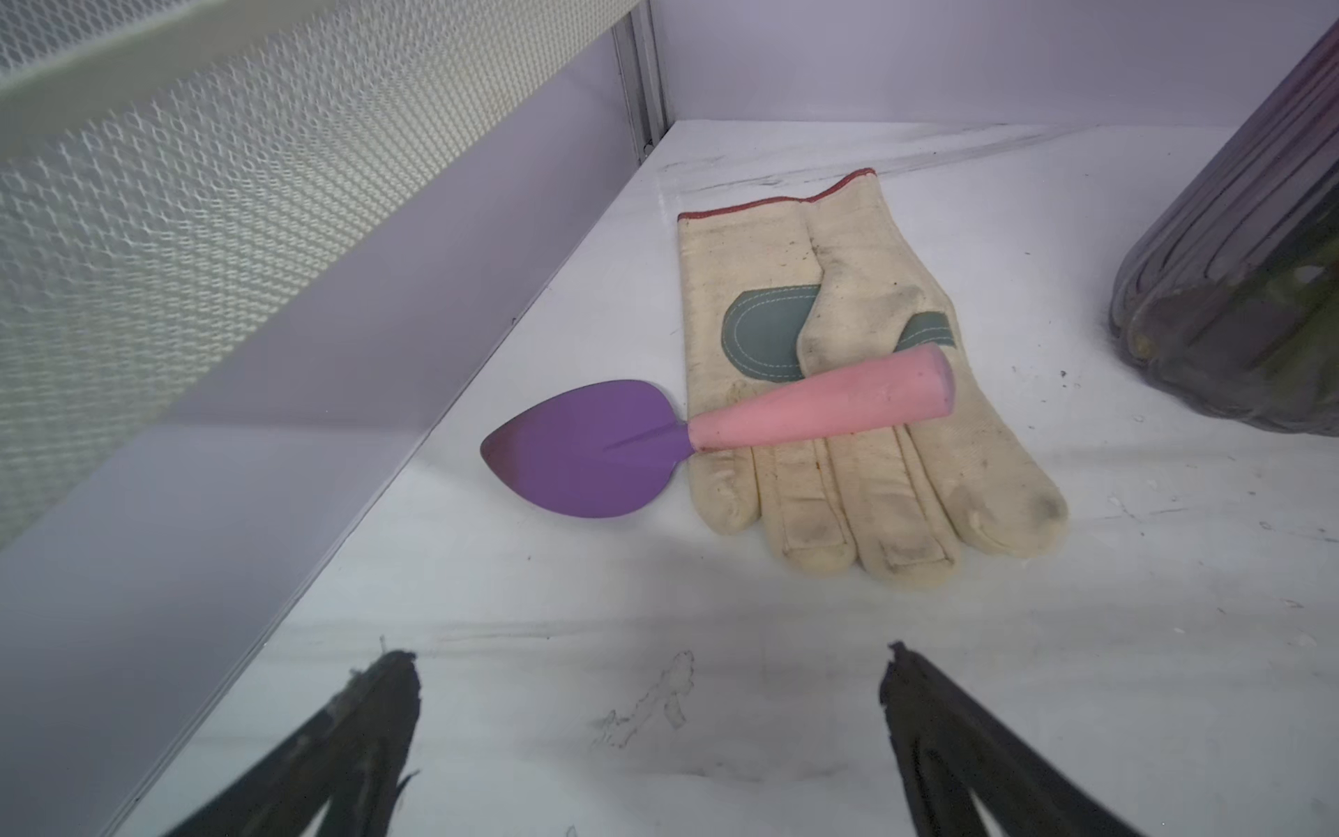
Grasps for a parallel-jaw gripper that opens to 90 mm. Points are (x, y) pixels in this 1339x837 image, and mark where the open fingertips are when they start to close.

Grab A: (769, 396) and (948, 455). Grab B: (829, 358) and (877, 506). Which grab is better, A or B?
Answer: B

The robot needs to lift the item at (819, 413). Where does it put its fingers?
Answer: [[799, 378], [816, 492]]

